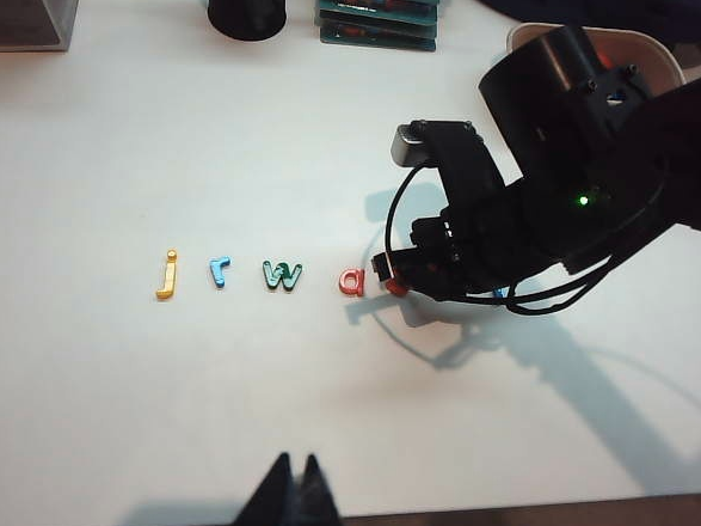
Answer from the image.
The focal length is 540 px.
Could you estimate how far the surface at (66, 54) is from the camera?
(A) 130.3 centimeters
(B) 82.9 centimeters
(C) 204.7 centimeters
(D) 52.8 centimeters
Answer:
D
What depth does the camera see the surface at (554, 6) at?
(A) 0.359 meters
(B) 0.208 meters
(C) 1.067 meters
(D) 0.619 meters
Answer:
D
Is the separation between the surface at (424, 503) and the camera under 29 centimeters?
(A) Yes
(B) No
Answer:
B
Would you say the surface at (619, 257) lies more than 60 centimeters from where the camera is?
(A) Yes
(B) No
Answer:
B
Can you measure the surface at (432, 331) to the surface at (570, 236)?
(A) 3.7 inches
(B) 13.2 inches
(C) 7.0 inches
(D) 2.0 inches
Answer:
C
